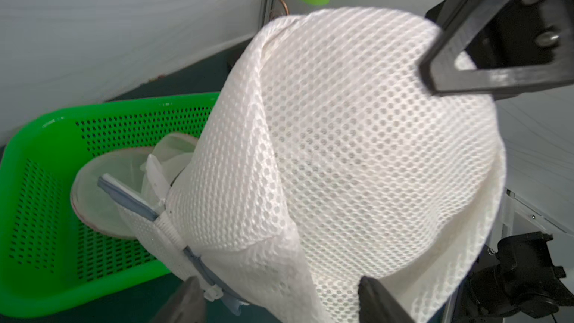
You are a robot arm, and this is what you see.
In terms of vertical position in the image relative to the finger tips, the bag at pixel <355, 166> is further up.
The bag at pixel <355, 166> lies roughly 5 centimeters from the fingertips.
